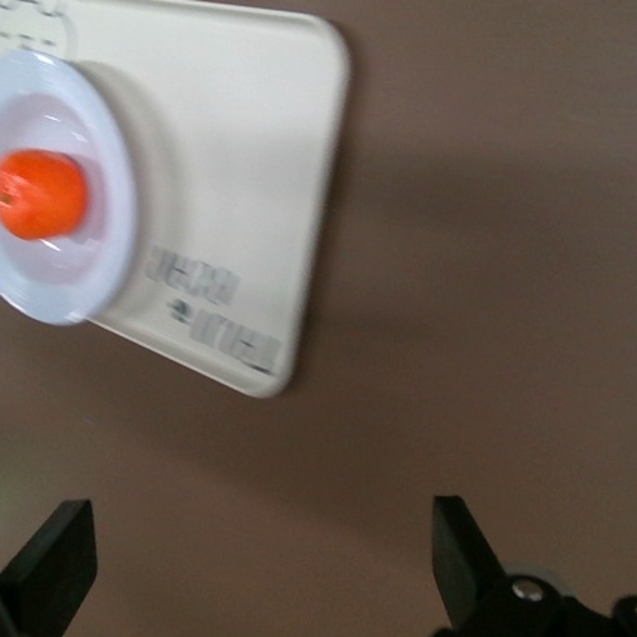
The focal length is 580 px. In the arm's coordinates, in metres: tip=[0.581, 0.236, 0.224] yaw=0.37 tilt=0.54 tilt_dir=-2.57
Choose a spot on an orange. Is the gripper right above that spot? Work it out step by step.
Orange: at (37, 184)
Where the gripper would land: (465, 323)
Offset right in the image ≈ -0.321 m
Offset up in the image ≈ 0.086 m
Image right, in the arm's axes = (cos(yaw), sin(yaw)) = (cos(0.37), sin(0.37)) = (0.932, 0.362)
Image up, in the arm's axes = (-sin(yaw), cos(yaw)) = (-0.362, 0.932)
Move = offset right × image right + offset up × image up = -0.321 × (0.932, 0.362) + 0.086 × (-0.362, 0.932) = (-0.330, -0.036) m
Target = tip + move = (0.581, 0.236) + (-0.330, -0.036) = (0.251, 0.200) m
Distance to move = √((-0.330)² + (-0.036)²) = 0.332 m
Lined up (within 0.02 m)? 0.332 ≥ 0.02, so no
